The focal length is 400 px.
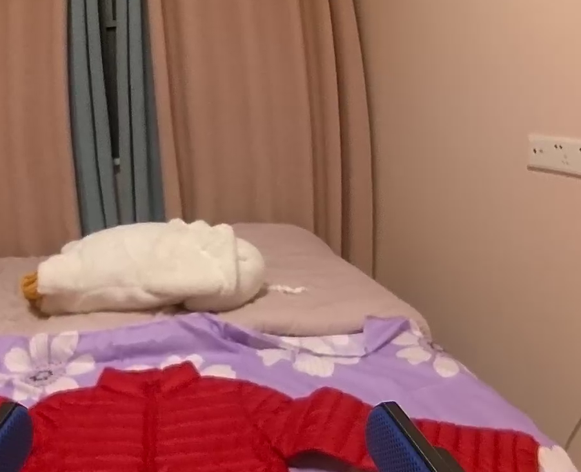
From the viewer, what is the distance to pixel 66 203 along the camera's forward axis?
136.4cm

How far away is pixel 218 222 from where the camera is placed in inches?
61.45

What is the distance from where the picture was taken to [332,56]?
1581mm

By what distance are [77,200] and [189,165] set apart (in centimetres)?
45.5

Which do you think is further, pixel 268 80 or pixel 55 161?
pixel 268 80

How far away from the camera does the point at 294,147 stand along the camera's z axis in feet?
5.25

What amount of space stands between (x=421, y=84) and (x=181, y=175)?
0.97 m

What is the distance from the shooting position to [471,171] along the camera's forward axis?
3.803 feet

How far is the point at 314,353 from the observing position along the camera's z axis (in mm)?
768

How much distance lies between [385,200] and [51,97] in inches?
55.57

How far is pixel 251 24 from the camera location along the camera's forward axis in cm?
146.8

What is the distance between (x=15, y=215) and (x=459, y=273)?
1.66 meters

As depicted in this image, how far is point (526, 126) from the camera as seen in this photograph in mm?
917

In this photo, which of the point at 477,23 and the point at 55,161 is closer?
the point at 477,23

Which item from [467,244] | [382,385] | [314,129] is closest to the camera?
[382,385]

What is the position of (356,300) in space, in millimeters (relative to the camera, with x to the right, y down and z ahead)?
(157, 147, 924)

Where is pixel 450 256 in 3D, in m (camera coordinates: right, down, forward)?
(0.547, 0.054, 1.285)

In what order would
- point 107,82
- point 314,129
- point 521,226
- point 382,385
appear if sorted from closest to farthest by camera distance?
point 382,385 < point 521,226 < point 107,82 < point 314,129

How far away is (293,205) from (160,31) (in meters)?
0.88

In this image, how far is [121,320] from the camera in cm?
78.8

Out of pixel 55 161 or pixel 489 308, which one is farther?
pixel 55 161

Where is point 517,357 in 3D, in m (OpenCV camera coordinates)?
(0.665, 0.306, 0.973)

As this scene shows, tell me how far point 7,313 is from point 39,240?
637 millimetres
